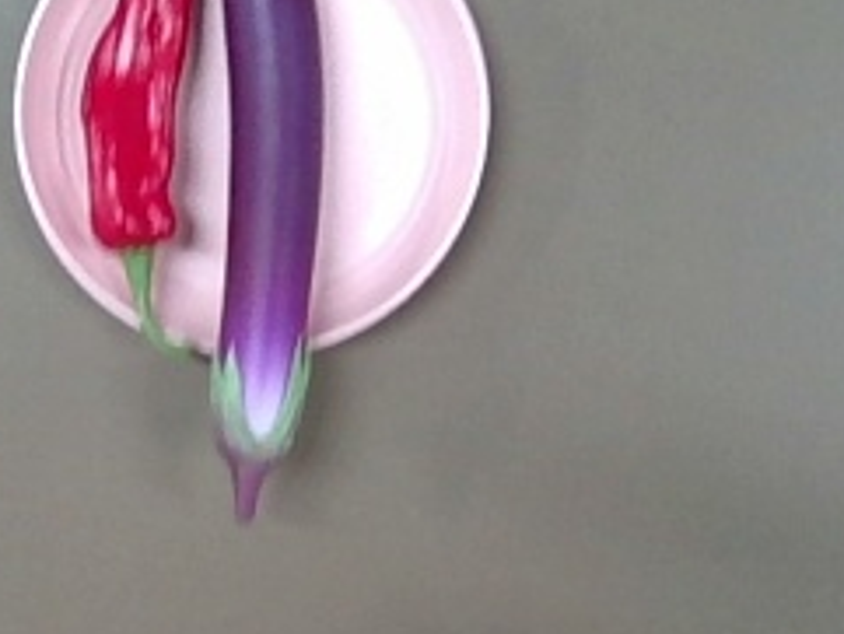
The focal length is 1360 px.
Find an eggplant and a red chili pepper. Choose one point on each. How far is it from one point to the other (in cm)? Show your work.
Eggplant: pixel (271, 29), depth ~ 53.1 cm
Red chili pepper: pixel (138, 61), depth ~ 55.1 cm
Difference across the image ~ 5.5 cm
Depth difference = 55.1 - 53.1 = 2.0 cm
Distance = sqrt(difference across the image**2 + depth difference**2) = sqrt(5.5**2 + 2.0**2) = 5.9 cm
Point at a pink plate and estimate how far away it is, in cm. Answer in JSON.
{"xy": [404, 64], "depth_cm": 57.6}
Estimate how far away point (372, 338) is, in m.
0.605
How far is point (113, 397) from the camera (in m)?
0.616
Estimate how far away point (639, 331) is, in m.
0.598
